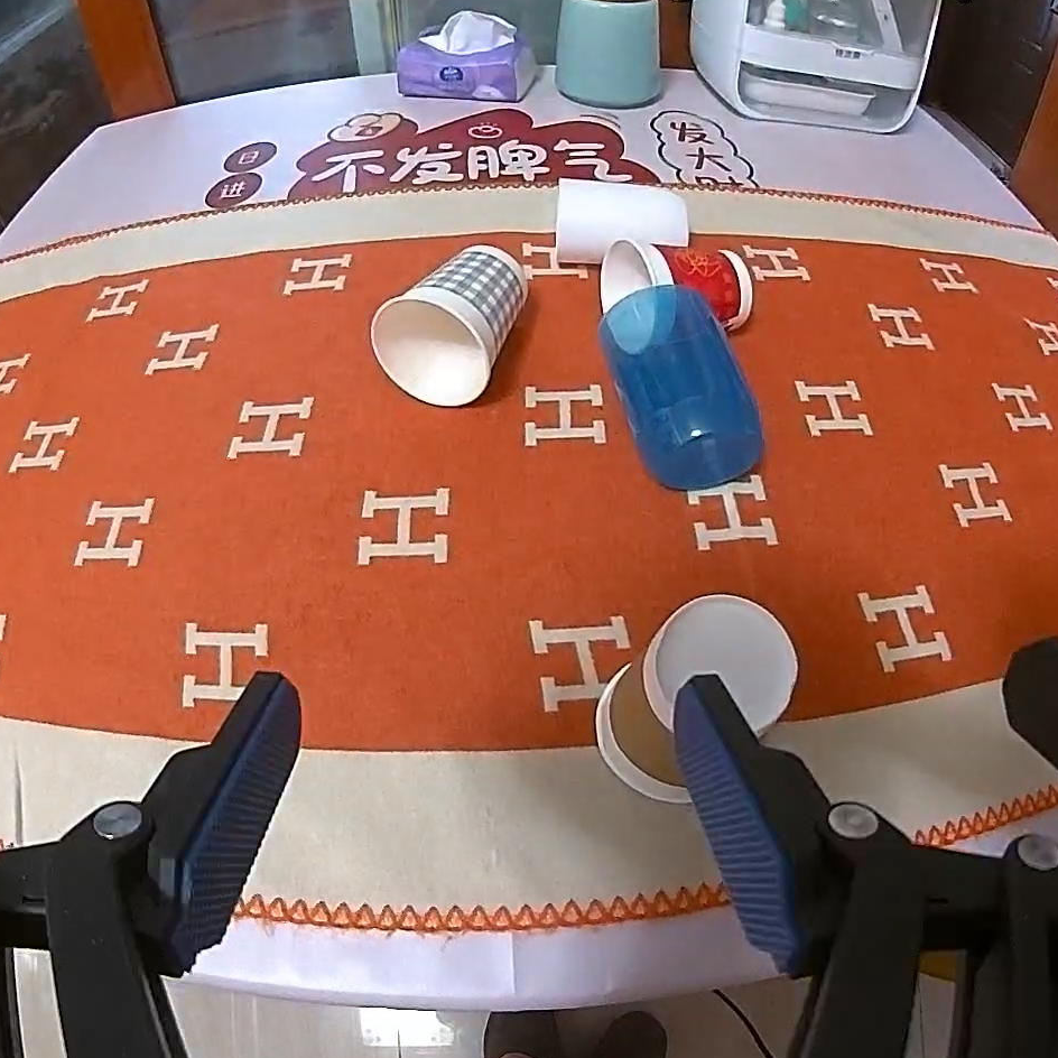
If the white cup at column 436, row 340 were pushed sideways until it fit snugly against the teal canister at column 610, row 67, which way would it travel in the photo, right or left?
=> right
To push the teal canister away from the white cup at column 436, row 340, which side of the teal canister does my hand go on, right or left, from the camera's view?
=> left
